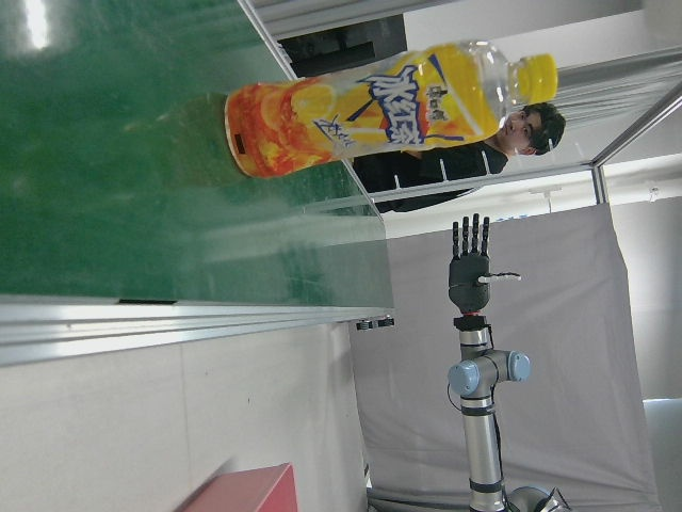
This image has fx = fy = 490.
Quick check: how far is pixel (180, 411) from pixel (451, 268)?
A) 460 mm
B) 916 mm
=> B)
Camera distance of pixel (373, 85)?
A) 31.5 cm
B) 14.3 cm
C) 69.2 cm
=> A)
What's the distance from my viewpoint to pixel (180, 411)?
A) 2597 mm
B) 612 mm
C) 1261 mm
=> B)
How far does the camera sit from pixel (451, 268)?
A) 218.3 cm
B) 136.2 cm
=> B)
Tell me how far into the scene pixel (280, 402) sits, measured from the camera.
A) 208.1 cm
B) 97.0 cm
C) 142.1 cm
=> B)
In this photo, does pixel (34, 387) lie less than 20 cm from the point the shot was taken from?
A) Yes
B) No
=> B)
